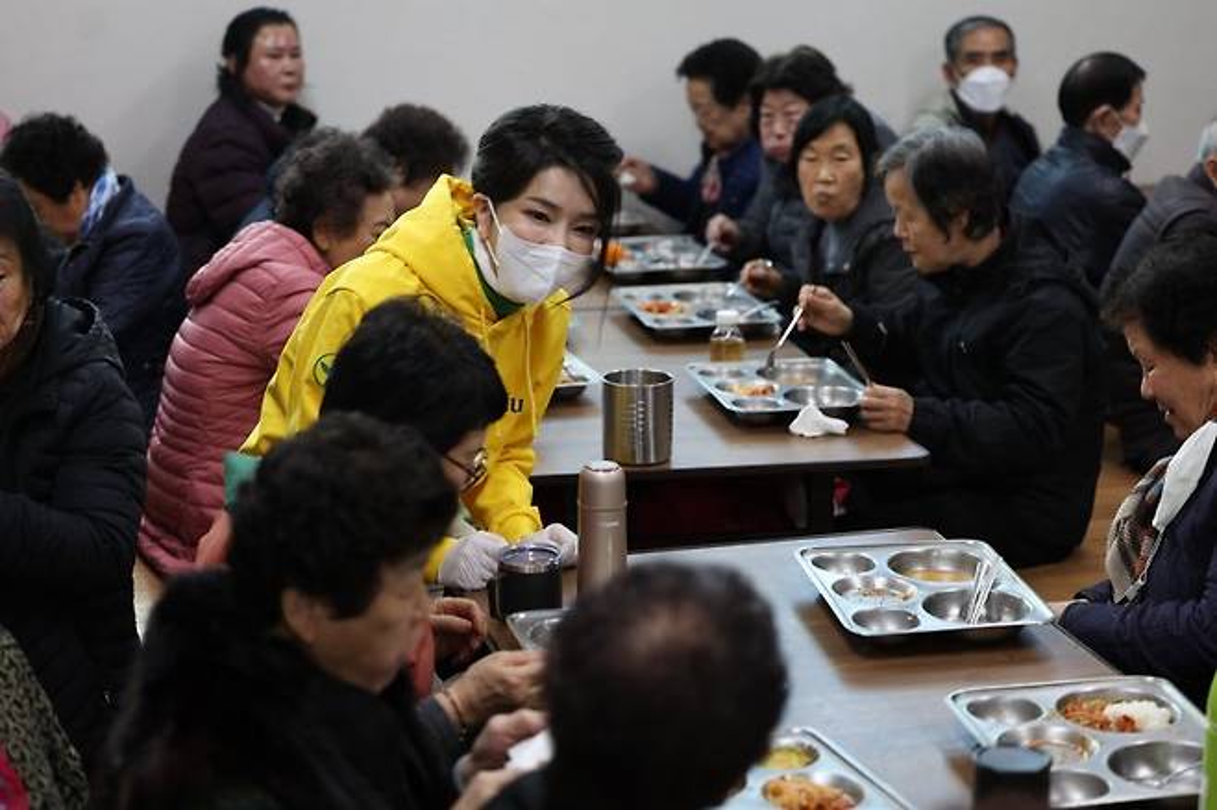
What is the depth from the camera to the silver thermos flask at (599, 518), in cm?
247.7
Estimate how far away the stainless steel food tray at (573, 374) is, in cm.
377.4
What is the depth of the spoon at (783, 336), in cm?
395.9
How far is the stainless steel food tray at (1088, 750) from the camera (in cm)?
206.8
